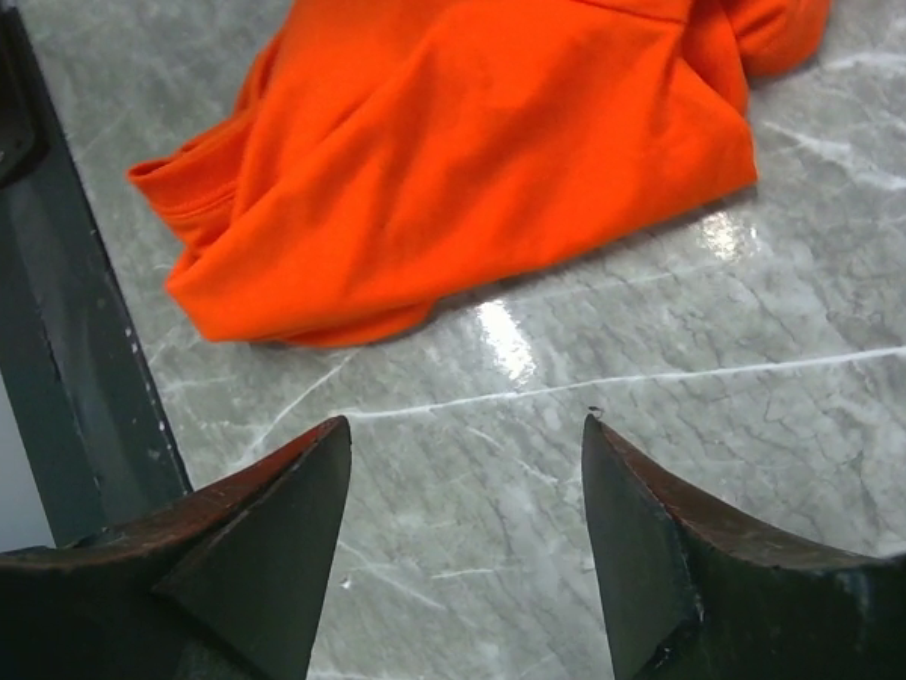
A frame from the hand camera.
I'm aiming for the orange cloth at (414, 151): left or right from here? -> Left.
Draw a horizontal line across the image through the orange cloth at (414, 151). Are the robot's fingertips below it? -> Yes.
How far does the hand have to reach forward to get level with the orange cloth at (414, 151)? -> Around 12.6 cm.
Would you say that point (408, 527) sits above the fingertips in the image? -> No.
